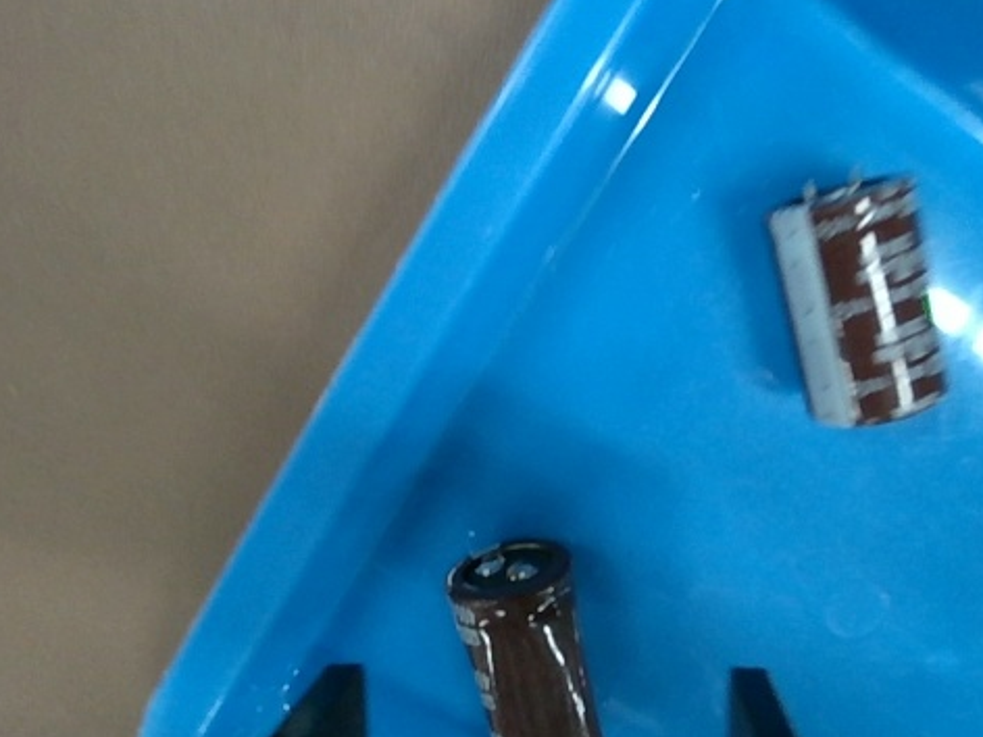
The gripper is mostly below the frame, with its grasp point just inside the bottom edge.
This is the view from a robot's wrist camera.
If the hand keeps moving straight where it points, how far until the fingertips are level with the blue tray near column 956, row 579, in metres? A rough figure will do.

0.04 m

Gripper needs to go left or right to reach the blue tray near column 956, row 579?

right

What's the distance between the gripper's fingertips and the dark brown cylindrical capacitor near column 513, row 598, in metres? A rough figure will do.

0.03 m

